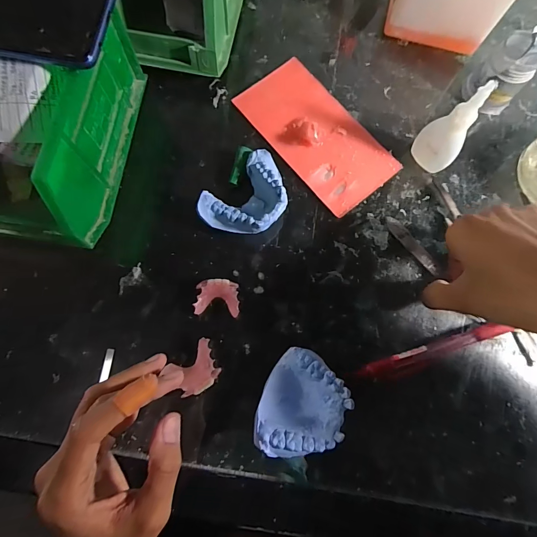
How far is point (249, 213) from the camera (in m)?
0.260
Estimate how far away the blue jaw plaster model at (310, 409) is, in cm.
24.3
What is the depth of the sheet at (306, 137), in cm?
30.3
